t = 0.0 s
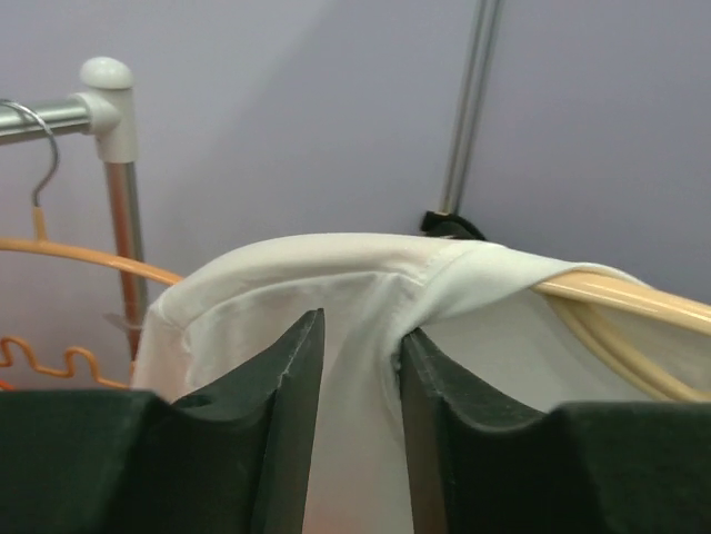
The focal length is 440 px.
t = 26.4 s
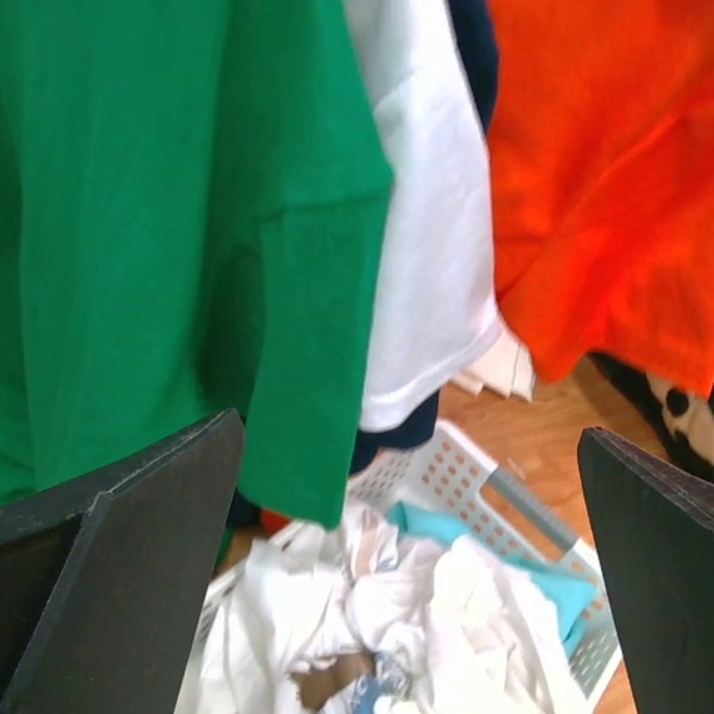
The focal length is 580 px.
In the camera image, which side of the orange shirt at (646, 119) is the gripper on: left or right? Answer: Left.
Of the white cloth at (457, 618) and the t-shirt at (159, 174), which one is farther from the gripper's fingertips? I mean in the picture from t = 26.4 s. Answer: The white cloth.
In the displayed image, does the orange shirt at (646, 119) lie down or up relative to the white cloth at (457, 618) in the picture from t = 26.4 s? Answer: Up.
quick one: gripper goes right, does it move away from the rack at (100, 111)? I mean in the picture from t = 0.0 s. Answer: Yes.
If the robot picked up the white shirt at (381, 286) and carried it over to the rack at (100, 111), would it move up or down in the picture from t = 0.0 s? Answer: Up.
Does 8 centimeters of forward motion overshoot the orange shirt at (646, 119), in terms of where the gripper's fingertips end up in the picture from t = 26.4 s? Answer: No.
